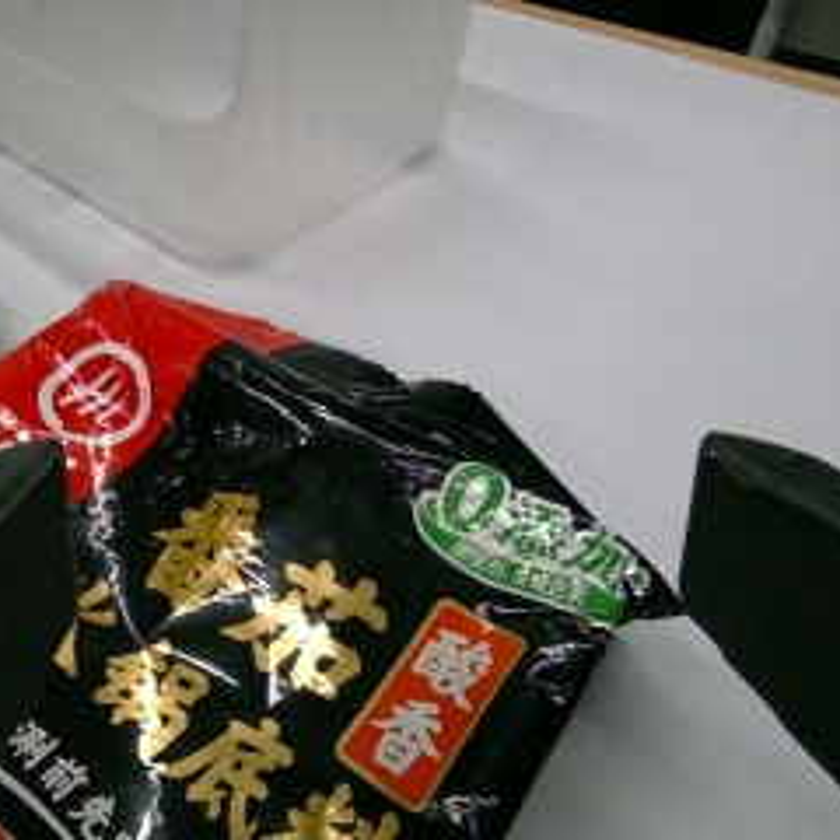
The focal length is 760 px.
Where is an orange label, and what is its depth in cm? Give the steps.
Location: (407, 736)
Endpoints: (376, 784), (478, 621)
Apparent size = sqrt((478 - 376)^2 + (784 - 621)^2) = 192 px
Physical size: about 3.0 cm
Depth = focal length * physical size / apparent size = 760 * 3.0 / 192 = 11.9 cm
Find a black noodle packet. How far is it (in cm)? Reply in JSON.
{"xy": [358, 586], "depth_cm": 13.3}
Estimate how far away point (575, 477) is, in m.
0.189
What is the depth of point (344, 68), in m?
0.224
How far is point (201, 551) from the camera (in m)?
0.143
